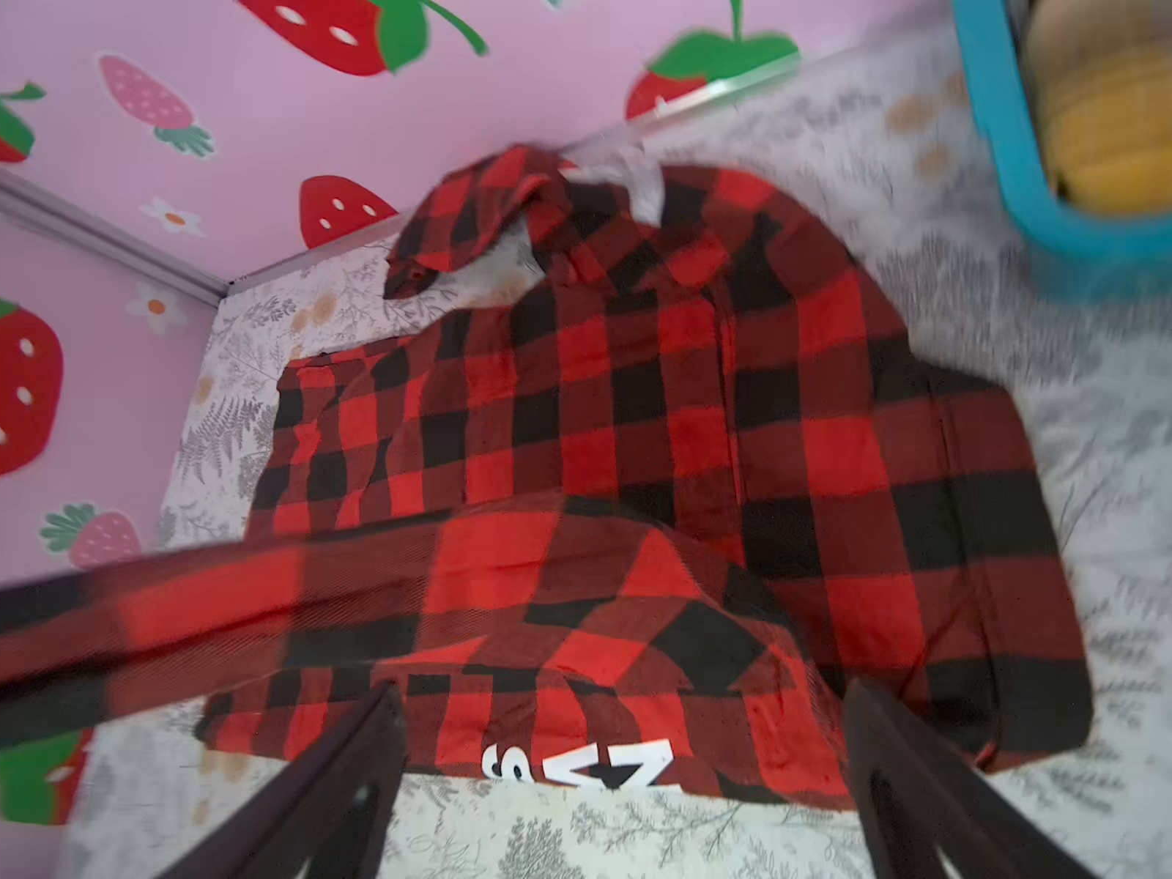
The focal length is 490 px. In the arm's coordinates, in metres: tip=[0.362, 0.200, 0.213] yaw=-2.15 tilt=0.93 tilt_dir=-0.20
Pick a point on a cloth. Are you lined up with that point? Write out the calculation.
Cloth: at (704, 382)
Going straight down, the gripper lands at: (776, 661)
Error right in the image ≈ -0.034 m
Error up in the image ≈ 0.156 m
Image right, in the arm's axes = (cos(yaw), sin(yaw)) = (cos(-2.15), sin(-2.15)) = (-0.547, -0.837)
Image up, in the arm's axes = (-sin(yaw), cos(yaw)) = (0.837, -0.547)
Move = error right × image right + error up × image up = -0.034 × (-0.547, -0.837) + 0.156 × (0.837, -0.547) = (0.149, -0.057) m
New position = tip + move = (0.362, 0.200) + (0.149, -0.057) = (0.511, 0.143) m
Length of the move = √(0.149² + (-0.057)²) = 0.160 m
Lined up (within 0.02 m)? 0.160 ≥ 0.02, so no
